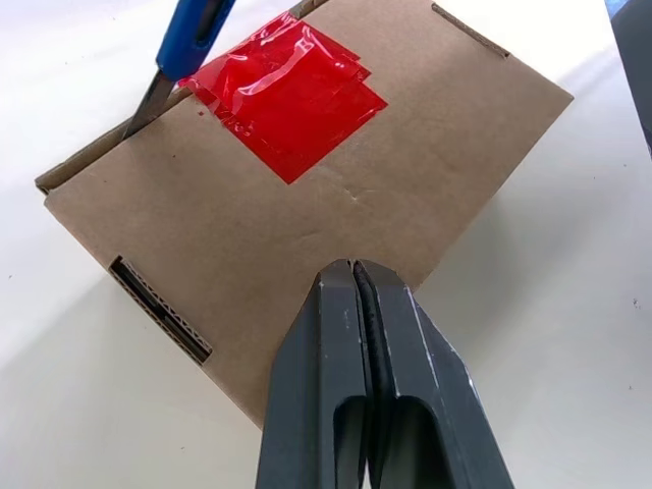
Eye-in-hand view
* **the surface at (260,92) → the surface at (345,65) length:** 0.032 m.
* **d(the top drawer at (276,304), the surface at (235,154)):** No top drawer visible.
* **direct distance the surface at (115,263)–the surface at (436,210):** 0.088 m.
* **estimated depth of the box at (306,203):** 0.113 m.
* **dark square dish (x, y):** Not in this picture.
